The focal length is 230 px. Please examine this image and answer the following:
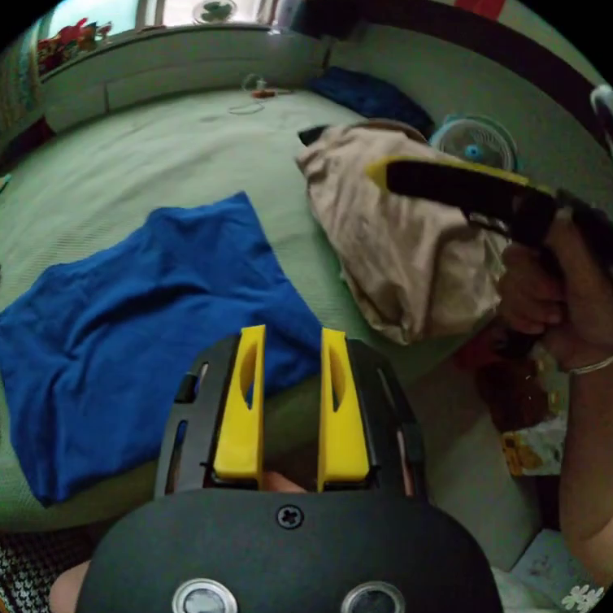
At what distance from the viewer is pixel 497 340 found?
921 mm

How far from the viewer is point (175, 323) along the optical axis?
29.8 centimetres

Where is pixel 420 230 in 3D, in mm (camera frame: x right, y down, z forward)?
(153, -106, 280)

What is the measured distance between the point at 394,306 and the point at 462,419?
1.233m

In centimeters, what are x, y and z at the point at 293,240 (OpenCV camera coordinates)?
(-2.4, -12.5, 42.2)

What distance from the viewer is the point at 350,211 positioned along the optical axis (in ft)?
1.047

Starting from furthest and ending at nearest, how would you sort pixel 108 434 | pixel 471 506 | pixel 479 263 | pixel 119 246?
pixel 471 506 > pixel 119 246 > pixel 479 263 > pixel 108 434

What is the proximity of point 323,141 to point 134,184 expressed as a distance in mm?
460

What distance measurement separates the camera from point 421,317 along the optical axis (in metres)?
0.273

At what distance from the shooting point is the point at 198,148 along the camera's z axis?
0.561 m

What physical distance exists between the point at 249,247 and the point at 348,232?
6.80 inches

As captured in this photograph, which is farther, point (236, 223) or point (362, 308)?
point (236, 223)

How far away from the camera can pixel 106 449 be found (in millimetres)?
196

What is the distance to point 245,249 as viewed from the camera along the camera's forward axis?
38.4 centimetres

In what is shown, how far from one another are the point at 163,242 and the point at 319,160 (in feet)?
1.045

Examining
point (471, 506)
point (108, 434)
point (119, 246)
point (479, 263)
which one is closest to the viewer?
point (108, 434)

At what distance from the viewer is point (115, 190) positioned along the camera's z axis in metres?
0.416

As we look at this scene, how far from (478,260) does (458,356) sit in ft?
3.767

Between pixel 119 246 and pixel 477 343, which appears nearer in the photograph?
pixel 119 246

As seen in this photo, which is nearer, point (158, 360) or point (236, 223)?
point (158, 360)

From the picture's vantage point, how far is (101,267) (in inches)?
12.26

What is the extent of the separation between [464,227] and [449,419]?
1.161 metres

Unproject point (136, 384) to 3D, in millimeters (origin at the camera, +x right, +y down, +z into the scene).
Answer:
(-232, 98, 244)
